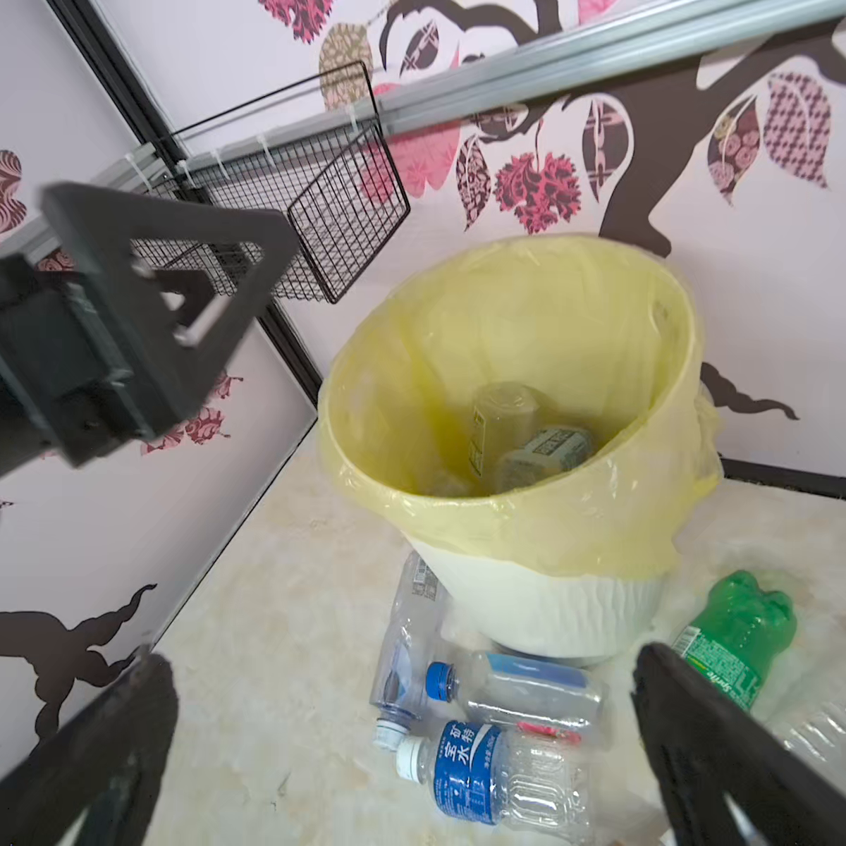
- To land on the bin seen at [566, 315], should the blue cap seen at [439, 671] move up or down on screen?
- up
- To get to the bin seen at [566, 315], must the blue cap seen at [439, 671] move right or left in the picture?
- right
